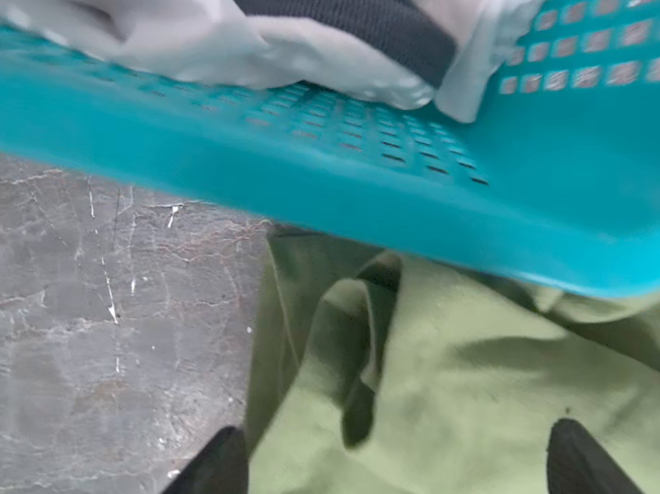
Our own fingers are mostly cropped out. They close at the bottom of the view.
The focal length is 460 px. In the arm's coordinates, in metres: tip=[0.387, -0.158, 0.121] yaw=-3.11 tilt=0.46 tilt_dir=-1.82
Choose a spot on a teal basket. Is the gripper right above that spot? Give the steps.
Teal basket: pixel (643, 61)
Where the gripper would land: (370, 359)
Error right in the image ≈ 0.065 m
Error up in the image ≈ 0.083 m
Image right, in the arm's axes = (cos(yaw), sin(yaw)) = (cos(-3.11), sin(-3.11)) = (-1.000, -0.032)
Image up, in the arm's axes = (-sin(yaw), cos(yaw)) = (0.032, -1.000)
Move = error right · image right + error up · image up = 0.065 · (-1.000, -0.032) + 0.083 · (0.032, -1.000) = (-0.062, -0.085) m
Goal = tip + move = (0.387, -0.158) + (-0.062, -0.085) = (0.325, -0.243) m
Length of the move = √((-0.062)² + (-0.085)²) = 0.105 m
Lined up (within 0.02 m)? 0.105 ≥ 0.02, so no
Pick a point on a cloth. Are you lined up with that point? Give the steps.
Cloth: pixel (420, 369)
Where the gripper would land: (370, 359)
Error right in the image ≈ 0.016 m
Error up in the image ≈ -0.003 m
Image right, in the arm's axes = (cos(yaw), sin(yaw)) = (cos(-3.11), sin(-3.11)) = (-1.000, -0.032)
Image up, in the arm's axes = (-sin(yaw), cos(yaw)) = (0.032, -1.000)
Move = error right · image right + error up · image up = 0.016 · (-1.000, -0.032) + (-0.003) · (0.032, -1.000) = (-0.016, 0.002) m
Goal = tip + move = (0.387, -0.158) + (-0.016, 0.002) = (0.371, -0.156) m
Length of the move = √((-0.016)² + 0.002²) = 0.016 m
Lined up (within 0.02 m)? 0.016 < 0.02, so yes
